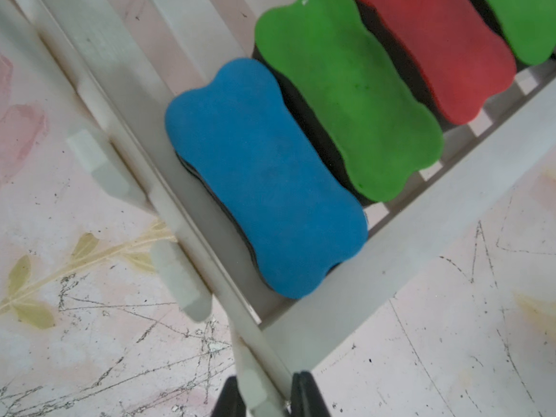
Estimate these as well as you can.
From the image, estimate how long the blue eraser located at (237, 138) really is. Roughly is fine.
6 centimeters.
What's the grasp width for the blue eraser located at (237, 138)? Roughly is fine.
roughly 3 centimeters
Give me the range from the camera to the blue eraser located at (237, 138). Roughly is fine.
The blue eraser located at (237, 138) sits about 10 centimeters away.
